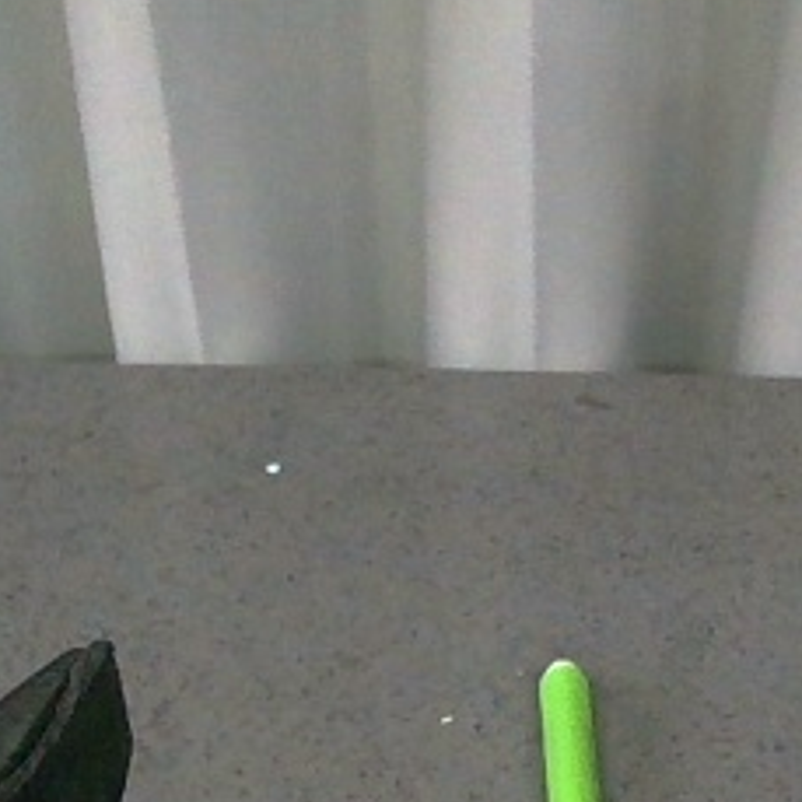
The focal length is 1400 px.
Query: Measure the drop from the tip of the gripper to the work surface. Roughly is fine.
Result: 26 centimeters
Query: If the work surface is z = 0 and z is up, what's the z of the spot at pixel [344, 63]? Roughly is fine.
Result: 13 centimeters
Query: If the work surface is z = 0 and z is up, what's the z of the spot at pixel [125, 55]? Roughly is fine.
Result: 15 centimeters
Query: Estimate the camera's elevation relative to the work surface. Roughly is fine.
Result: 33 centimeters
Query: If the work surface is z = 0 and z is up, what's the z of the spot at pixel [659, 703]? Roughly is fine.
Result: 0 centimeters
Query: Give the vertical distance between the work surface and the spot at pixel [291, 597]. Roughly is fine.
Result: 0 centimeters
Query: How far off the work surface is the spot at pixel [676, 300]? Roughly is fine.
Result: 2 centimeters
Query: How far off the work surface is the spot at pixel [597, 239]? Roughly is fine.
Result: 7 centimeters
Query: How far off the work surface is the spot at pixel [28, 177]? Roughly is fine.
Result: 7 centimeters
